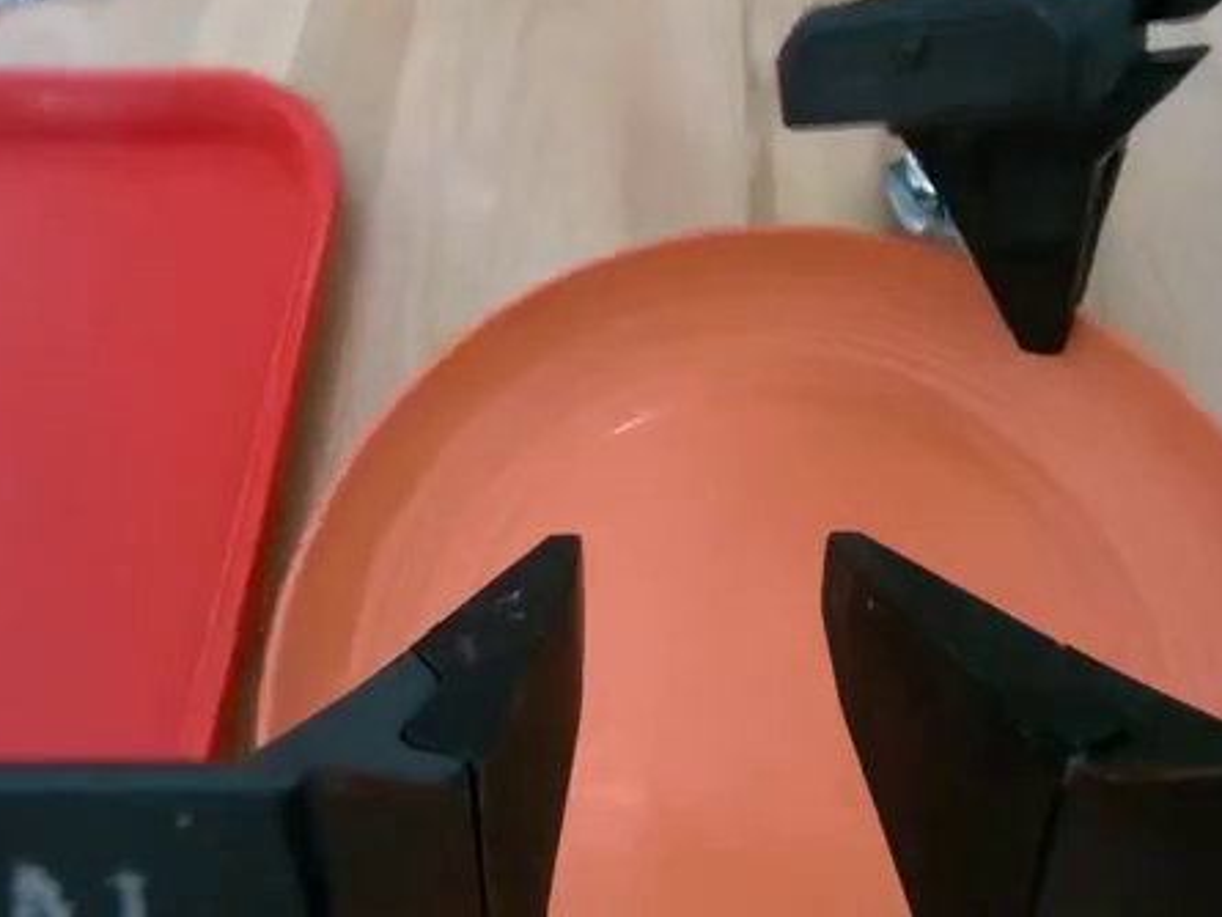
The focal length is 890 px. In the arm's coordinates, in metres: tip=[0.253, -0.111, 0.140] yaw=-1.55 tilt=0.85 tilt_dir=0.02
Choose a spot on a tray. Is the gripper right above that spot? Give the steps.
Tray: at (31, 240)
Where the gripper would land: (658, 770)
Error right in the picture ≈ -0.238 m
Error up in the picture ≈ 0.191 m
Picture right, in the arm's axes = (cos(yaw), sin(yaw)) = (cos(-1.55), sin(-1.55)) = (0.021, -1.000)
Picture up, in the arm's axes = (-sin(yaw), cos(yaw)) = (1.000, 0.021)
Move = error right × picture right + error up × picture up = -0.238 × (0.021, -1.000) + 0.191 × (1.000, 0.021) = (0.186, 0.242) m
Goal = tip + move = (0.253, -0.111) + (0.186, 0.242) = (0.439, 0.131) m
Distance to move = √(0.186² + 0.242²) = 0.305 m
Lined up (within 0.02 m)? 0.305 ≥ 0.02, so no
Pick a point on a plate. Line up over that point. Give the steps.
Plate: at (753, 391)
Where the gripper would land: (658, 770)
Error right in the picture ≈ 0.032 m
Error up in the picture ≈ 0.113 m
Picture right, in the arm's axes = (cos(yaw), sin(yaw)) = (cos(-1.55), sin(-1.55)) = (0.021, -1.000)
Picture up, in the arm's axes = (-sin(yaw), cos(yaw)) = (1.000, 0.021)
Move = error right × picture right + error up × picture up = 0.032 × (0.021, -1.000) + 0.113 × (1.000, 0.021) = (0.114, -0.030) m
Goal = tip + move = (0.253, -0.111) + (0.114, -0.030) = (0.367, -0.141) m
Distance to move = √(0.114² + (-0.030)²) = 0.118 m
Lined up already (within 0.02 m)? 0.118 ≥ 0.02, so no
